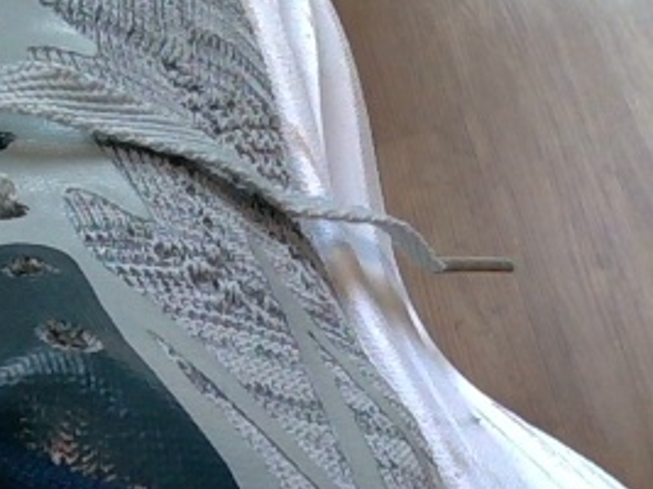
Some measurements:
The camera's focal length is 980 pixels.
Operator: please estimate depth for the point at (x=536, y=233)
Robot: approx. 66.1 cm
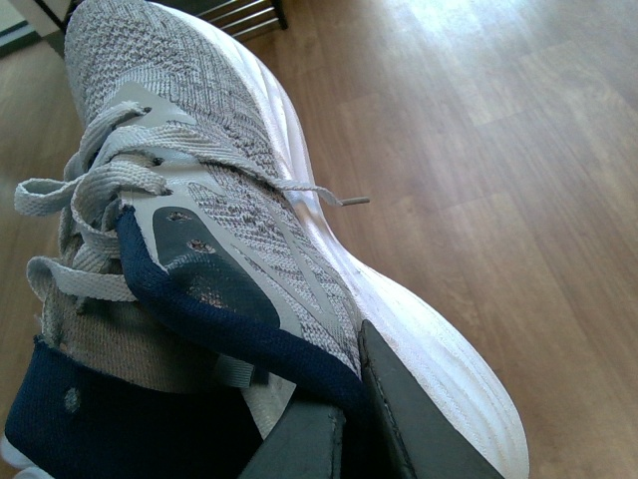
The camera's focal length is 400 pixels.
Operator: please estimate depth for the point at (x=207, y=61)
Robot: approx. 15.2 cm
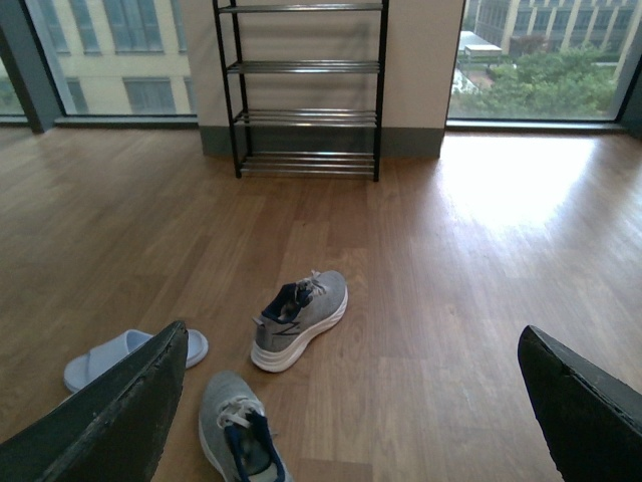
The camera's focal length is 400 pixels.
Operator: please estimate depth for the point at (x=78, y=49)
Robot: approx. 173.4 cm
